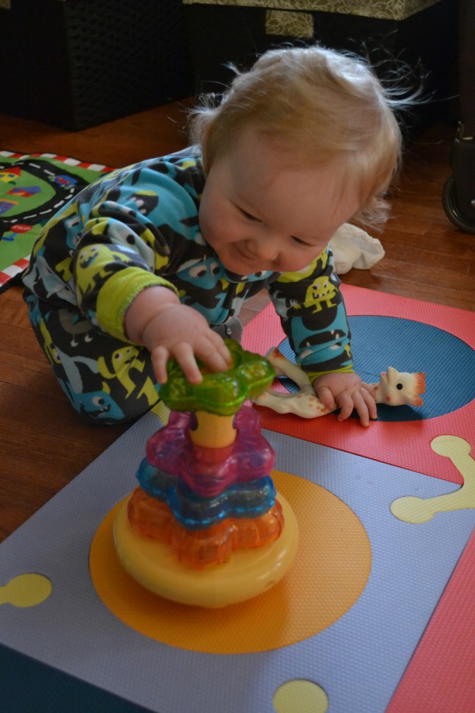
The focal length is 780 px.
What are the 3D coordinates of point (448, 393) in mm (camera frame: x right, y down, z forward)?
(286, 50, 1059)

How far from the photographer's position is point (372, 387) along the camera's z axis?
40.9 inches

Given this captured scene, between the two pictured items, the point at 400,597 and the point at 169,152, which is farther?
the point at 169,152

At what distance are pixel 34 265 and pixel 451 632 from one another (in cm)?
65

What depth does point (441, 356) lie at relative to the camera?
3.73 feet

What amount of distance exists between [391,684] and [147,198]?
55 centimetres

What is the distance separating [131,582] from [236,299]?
15.6 inches

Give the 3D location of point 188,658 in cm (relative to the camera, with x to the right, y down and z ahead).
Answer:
(-4, 27, 69)

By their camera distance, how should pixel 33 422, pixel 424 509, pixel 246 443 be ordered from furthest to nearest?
1. pixel 33 422
2. pixel 424 509
3. pixel 246 443

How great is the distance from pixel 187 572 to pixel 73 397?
0.36 metres

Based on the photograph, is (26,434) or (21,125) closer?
(26,434)

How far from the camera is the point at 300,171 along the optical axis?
2.43ft

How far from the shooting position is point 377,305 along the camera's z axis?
4.18ft

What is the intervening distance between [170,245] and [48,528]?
0.33 meters

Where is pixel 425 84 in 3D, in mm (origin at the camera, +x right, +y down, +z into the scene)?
(455, -660, 1896)

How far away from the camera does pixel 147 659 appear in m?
0.69

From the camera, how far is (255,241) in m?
0.79

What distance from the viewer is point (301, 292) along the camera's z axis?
3.40 ft

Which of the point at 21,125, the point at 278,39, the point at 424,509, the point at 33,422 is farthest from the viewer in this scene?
the point at 21,125

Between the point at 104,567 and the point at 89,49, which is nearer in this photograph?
the point at 104,567

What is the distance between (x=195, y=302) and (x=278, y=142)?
27cm

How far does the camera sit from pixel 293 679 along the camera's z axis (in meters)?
0.68

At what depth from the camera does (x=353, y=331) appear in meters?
1.19
